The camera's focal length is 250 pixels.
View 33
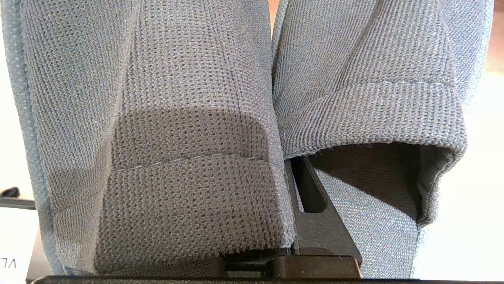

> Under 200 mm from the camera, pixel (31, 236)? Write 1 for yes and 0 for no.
0
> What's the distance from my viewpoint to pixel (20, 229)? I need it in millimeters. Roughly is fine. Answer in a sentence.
Pixel (20, 229) appears at a camera distance of 337 mm.
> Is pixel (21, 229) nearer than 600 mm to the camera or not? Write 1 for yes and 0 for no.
1
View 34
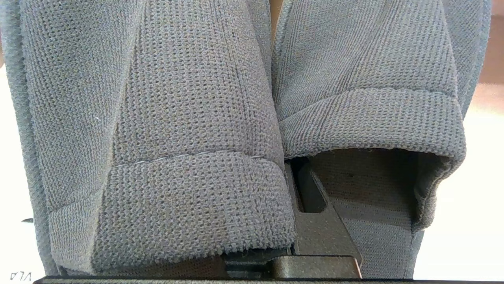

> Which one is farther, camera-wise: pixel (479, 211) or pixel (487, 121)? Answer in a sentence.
For pixel (479, 211) versus pixel (487, 121), the deeper object is pixel (487, 121).
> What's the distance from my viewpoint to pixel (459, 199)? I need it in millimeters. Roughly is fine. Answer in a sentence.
The camera's distance to pixel (459, 199) comes out to 737 mm.
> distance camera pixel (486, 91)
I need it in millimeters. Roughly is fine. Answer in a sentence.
From the look of it, pixel (486, 91) is 916 mm from the camera.
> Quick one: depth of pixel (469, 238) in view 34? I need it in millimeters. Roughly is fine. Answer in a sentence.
Relative to the camera, pixel (469, 238) in view 34 sits at a depth of 689 mm.
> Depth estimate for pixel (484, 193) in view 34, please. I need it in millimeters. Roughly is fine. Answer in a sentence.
The z-distance from the camera to pixel (484, 193) in view 34 is 752 mm.
